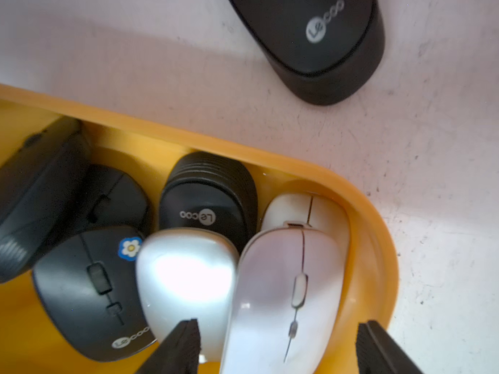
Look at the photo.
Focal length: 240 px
Operator: Which direction, right or left, in the image should the black mouse located at x=83, y=274 be carried to place it onto the white mouse located at x=286, y=299?
Robot: right
Operator: To bring the black mouse located at x=83, y=274 and the gripper together by moving only the black mouse located at x=83, y=274, which way should it go in the camera view: left or right?
Robot: right
